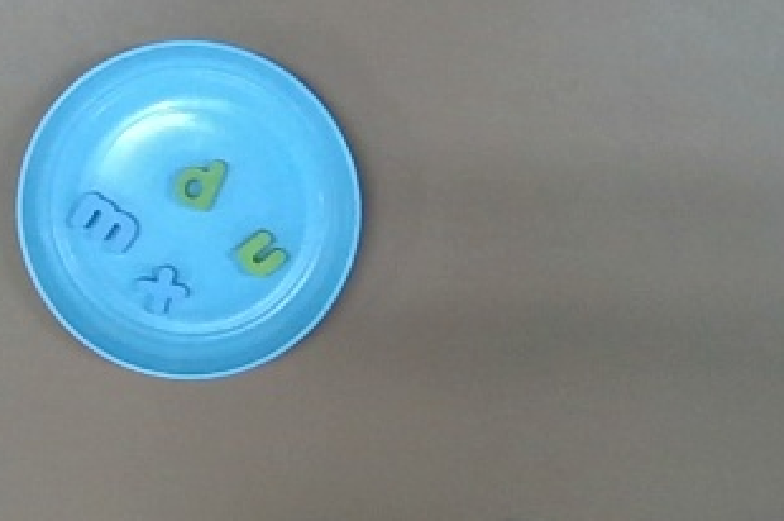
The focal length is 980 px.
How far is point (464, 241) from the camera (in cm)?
60.6
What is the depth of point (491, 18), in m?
0.59
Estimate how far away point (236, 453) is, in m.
0.62
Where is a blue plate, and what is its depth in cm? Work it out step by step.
Pixel: (190, 196)
Endpoints: (18, 209), (360, 209)
Span in the image = 360 - 18 = 342 px
Physical span ≈ 19.9 cm
Distance = focal length · physical span / span in the image = 980 · 19.9 / 342 = 57.0 cm
